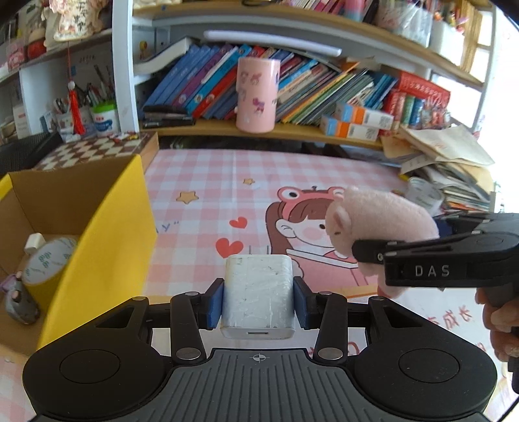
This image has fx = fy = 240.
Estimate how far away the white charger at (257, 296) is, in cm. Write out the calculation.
Real span ≈ 5.0 cm
Endpoints: (257, 254), (257, 340)
Span in pixels = 340 − 254 = 86 px
Distance from the camera = focal length × real span / span in pixels = 240 × 5.0 / 86 = 14.0 cm
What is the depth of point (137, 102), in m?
0.455
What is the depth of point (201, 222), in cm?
32.4
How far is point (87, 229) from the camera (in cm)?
13.4
